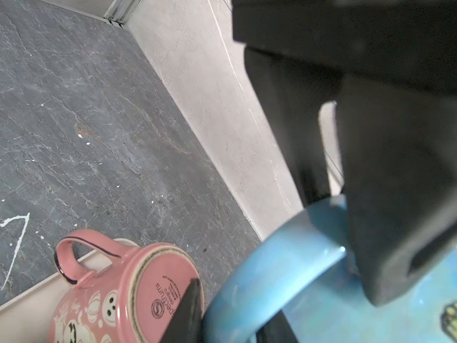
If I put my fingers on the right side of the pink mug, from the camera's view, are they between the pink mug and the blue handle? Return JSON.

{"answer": "yes"}

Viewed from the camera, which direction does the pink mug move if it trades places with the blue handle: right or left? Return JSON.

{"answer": "right"}

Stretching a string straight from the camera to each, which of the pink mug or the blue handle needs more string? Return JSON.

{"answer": "the pink mug"}

